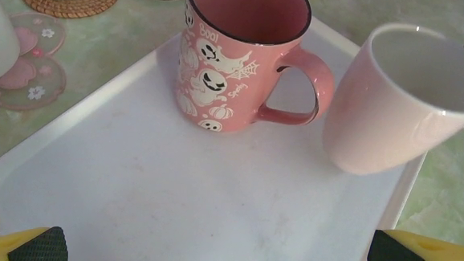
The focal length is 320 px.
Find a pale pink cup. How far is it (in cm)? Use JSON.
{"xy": [393, 111], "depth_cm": 18.8}
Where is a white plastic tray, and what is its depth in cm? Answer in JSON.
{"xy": [157, 238], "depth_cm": 23.5}
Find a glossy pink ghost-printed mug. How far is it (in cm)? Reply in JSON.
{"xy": [237, 46], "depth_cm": 19.5}
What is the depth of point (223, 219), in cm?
25.1
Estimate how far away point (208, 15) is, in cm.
24.9
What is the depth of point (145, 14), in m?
0.36
